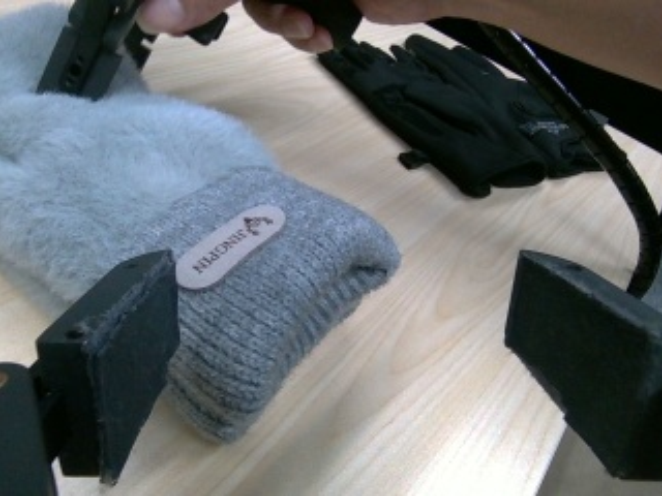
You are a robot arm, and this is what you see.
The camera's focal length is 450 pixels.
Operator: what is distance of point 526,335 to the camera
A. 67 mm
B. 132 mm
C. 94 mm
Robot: C.
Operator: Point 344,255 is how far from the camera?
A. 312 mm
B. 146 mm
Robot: B.
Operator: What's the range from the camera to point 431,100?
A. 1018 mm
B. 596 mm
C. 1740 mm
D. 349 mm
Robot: D.
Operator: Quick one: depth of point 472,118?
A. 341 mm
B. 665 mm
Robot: A.
